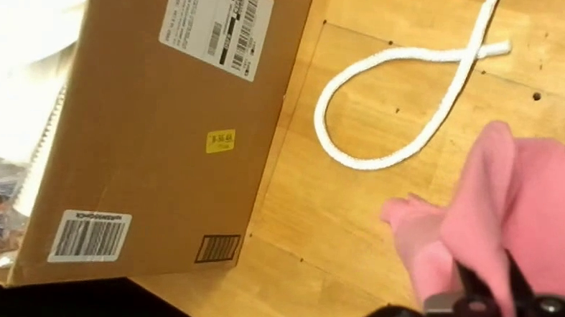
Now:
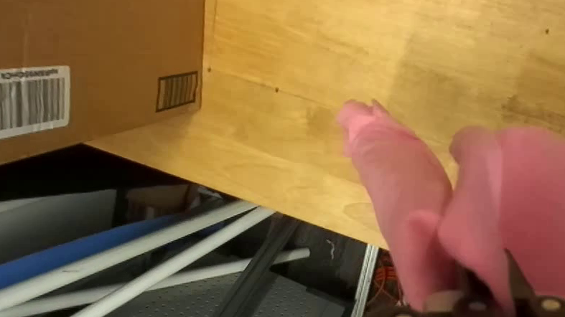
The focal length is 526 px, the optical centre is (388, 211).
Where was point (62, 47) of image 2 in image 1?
[130, 201]
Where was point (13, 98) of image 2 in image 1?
[80, 233]
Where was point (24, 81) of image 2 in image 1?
[93, 221]
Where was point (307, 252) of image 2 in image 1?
out of view
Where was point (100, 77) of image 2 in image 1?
[154, 227]
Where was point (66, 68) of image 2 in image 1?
[129, 216]
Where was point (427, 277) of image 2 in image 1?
moved
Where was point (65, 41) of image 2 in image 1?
[135, 197]
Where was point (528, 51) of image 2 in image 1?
hidden
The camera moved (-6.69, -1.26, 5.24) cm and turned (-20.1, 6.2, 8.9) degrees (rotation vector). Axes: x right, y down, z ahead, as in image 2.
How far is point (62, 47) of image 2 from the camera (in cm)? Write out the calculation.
Match in image 1: (130, 201)
Lens distortion: small
With the camera's turn undone = (130, 201) rotated by (20.1, -6.2, -8.9) degrees = (23, 53)
Shift in x = 23 - 62 = -39 px
Pixels from centre = 23 - 388 = -365 px
Depth = (focal length · move right - pixels from centre · move ahead) / shift = (526 · (-6.69) - (-365) · 5.24) / (-39) = (-3518.94 - (-1912.6)) / (-39) = -1606.34 / (-39) = 41.2 cm
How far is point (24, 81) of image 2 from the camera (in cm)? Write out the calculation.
Match in image 1: (93, 221)
Lens distortion: small
With the camera's turn undone = (93, 221) rotated by (20.1, -6.2, -8.9) degrees = (-12, 82)
Shift in x = -12 - 24 = -36 px
Pixels from centre = -12 - 388 = -400 px
Depth = (focal length · move right - pixels from centre · move ahead) / shift = (526 · (-6.69) - (-400) · 5.24) / (-36) = (-3518.94 - (-2096)) / (-36) = -1422.94 / (-36) = 39.5 cm
